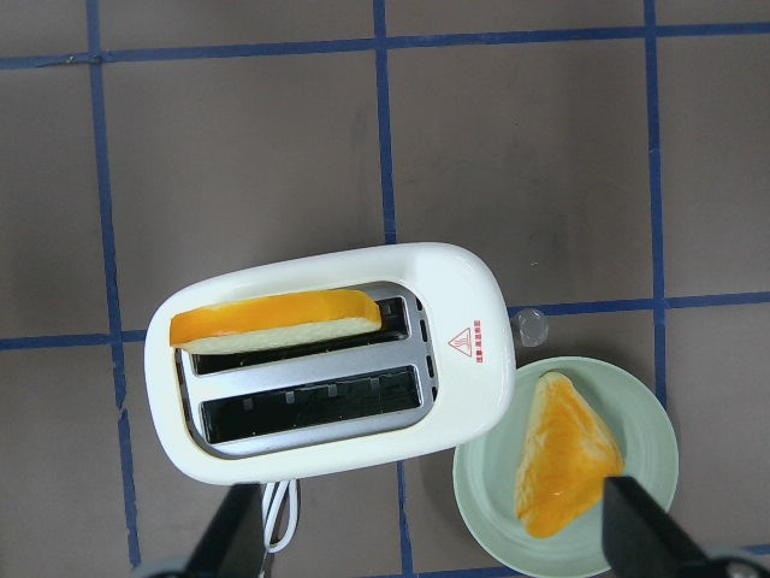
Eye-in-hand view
If the next step is grabbing the small knob at (529,324), which way, right or left in the camera image, should the gripper head?
A) right B) left
A
If the next step is backing off from the small knob at (529,324), which way, left or right in the camera image, should the gripper head?
A) right B) left
B
